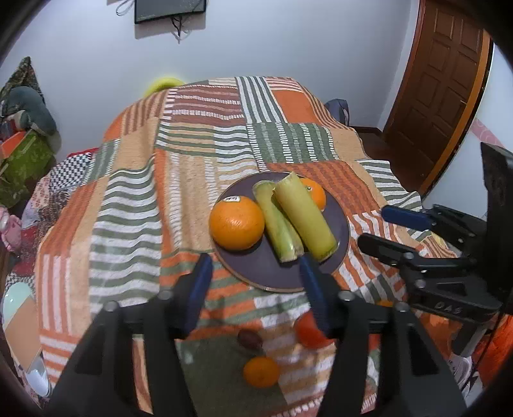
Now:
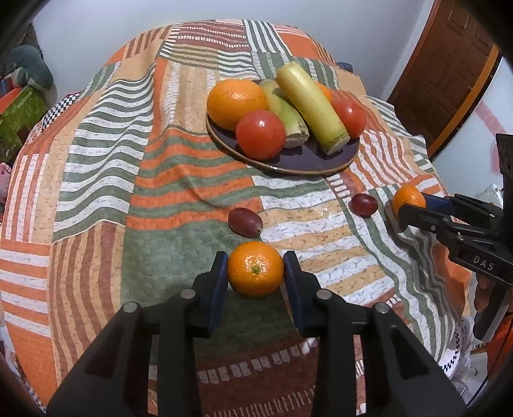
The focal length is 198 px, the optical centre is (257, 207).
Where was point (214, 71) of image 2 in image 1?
[212, 158]
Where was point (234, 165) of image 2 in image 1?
[239, 287]
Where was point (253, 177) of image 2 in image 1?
[255, 299]
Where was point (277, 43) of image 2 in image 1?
[271, 106]
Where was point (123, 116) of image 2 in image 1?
[133, 218]
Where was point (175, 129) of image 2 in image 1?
[185, 253]
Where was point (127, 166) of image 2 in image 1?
[149, 286]
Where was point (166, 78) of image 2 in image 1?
[167, 182]
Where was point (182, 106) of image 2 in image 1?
[187, 220]
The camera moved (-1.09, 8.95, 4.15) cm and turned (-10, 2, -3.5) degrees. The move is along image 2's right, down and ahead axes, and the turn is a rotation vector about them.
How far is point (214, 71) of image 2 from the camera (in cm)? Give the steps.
Match in image 1: (212, 158)
Lens distortion: too large to triangulate
Depth by eye ≈ 28.6 cm
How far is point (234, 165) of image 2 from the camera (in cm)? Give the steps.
Match in image 1: (239, 287)
Lens distortion: too large to triangulate
Depth by eye ≈ 17.8 cm
